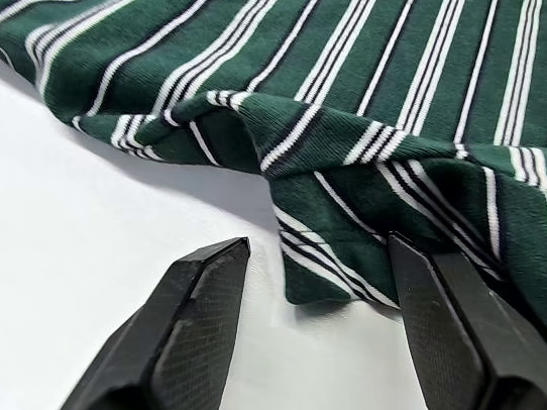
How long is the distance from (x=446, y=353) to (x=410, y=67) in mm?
118

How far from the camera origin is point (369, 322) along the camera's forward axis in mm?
98

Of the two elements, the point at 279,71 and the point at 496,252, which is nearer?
the point at 496,252

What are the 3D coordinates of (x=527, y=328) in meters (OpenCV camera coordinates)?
(0.046, 0.022, 0.050)

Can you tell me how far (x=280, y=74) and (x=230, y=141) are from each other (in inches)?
1.52

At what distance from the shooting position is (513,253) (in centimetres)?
7.4

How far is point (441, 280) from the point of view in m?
0.062

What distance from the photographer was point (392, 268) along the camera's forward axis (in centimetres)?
8.9

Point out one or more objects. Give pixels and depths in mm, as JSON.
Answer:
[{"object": "cloth", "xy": [325, 266], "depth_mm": 91}]

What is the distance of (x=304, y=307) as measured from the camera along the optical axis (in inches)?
3.94

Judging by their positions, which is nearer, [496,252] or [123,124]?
[496,252]

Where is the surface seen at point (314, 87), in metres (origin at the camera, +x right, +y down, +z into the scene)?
(0.016, -0.046, 0.123)

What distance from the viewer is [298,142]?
0.090 m

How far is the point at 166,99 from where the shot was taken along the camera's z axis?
0.385 ft

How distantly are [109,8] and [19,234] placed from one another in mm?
93

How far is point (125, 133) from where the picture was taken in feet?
0.386

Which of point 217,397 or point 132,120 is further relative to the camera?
point 132,120
